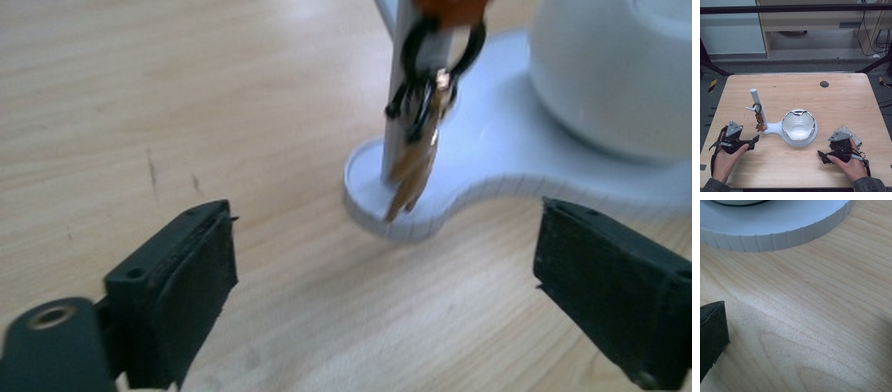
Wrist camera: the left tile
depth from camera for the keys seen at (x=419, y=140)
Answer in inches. Maybe 5.1 in.
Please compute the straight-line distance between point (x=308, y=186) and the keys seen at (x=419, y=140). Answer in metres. Close to 0.081 m.
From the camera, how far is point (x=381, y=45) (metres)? 0.281 m.
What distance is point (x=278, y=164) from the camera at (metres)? 0.203 m, roughly.
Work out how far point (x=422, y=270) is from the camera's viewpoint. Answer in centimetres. 16.5 cm, roughly.
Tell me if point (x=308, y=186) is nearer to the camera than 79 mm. No
